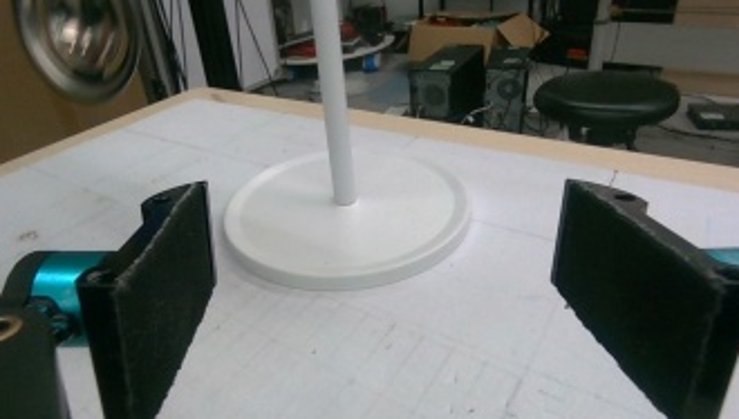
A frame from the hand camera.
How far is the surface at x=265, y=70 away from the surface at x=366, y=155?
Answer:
about 2426 millimetres
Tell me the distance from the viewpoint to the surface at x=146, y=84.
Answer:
about 2103 millimetres
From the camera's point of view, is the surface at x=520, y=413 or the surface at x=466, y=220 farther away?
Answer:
the surface at x=466, y=220
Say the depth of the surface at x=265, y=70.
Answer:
about 2723 millimetres
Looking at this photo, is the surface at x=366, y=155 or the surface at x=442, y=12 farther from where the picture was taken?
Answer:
the surface at x=442, y=12
